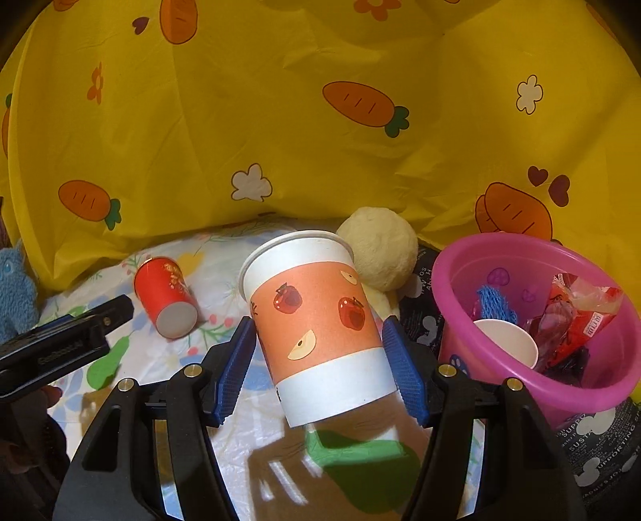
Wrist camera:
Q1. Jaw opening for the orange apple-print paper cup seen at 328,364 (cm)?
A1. 5.2 centimetres

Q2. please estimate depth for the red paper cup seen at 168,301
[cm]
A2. 21.8 centimetres

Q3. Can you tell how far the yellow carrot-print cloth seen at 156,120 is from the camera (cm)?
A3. 24.3 centimetres

